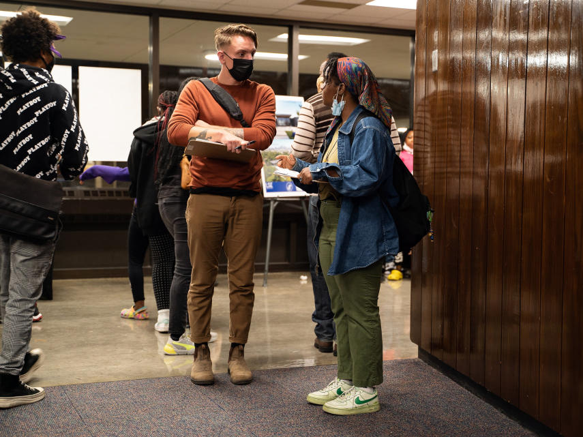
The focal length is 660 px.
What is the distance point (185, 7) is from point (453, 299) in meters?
4.74

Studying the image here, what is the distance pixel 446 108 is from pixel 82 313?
315 cm

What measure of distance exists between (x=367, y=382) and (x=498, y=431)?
0.56 meters

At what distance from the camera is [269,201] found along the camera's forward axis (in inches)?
272

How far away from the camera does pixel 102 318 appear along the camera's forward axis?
4792 millimetres

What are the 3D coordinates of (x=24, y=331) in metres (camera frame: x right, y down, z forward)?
(-1.16, 0.49, 2.88)

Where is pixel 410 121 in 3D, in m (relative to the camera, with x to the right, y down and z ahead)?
(1.44, -1.18, 7.96)

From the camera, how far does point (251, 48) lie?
325 centimetres

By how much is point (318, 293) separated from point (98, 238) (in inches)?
140

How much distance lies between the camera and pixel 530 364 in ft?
8.60

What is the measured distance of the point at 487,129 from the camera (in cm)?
291

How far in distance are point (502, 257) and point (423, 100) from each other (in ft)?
3.67

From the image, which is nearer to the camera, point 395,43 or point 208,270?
point 208,270

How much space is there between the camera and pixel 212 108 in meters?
3.22

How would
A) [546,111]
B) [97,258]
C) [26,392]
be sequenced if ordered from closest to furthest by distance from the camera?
[546,111] < [26,392] < [97,258]

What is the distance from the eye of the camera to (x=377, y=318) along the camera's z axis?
9.24 feet

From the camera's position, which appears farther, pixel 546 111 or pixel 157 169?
pixel 157 169

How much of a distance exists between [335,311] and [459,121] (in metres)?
1.09

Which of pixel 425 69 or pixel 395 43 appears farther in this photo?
pixel 395 43

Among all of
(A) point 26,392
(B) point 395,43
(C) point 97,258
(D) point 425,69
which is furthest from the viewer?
(B) point 395,43

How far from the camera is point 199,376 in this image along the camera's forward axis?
127 inches

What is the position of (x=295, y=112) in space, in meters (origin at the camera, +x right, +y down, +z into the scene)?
(0.04, -1.06, 6.62)

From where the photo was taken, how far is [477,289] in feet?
9.88
